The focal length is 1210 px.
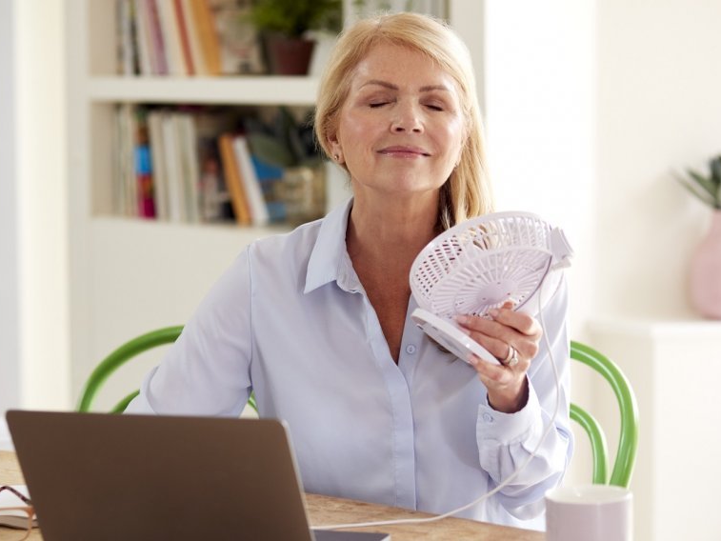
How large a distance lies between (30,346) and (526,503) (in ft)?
8.44

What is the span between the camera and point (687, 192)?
2.87 metres

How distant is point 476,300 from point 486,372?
9 centimetres

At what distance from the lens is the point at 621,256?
2864 mm

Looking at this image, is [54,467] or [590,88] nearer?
[54,467]

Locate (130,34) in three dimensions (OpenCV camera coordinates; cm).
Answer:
(-66, -68, 349)

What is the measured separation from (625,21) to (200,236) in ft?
4.12

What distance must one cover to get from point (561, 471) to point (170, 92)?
2.06 metres

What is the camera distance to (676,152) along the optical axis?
285cm

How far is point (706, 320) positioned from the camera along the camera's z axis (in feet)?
9.19

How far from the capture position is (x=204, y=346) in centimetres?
169

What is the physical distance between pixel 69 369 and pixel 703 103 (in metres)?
2.27

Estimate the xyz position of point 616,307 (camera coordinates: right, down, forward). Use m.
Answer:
(0.61, 0.09, 2.87)

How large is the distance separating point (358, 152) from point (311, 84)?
140cm

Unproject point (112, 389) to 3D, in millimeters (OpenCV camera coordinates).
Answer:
(-725, 347, 3537)

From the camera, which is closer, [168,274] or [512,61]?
[512,61]

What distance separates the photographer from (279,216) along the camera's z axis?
3314mm

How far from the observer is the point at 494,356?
142cm

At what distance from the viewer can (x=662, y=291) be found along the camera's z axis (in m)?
2.89

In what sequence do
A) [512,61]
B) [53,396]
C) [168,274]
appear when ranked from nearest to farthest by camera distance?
[512,61], [168,274], [53,396]

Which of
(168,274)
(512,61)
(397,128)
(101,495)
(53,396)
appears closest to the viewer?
(101,495)

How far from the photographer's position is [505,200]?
101 inches

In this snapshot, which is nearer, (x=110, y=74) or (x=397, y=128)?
(x=397, y=128)
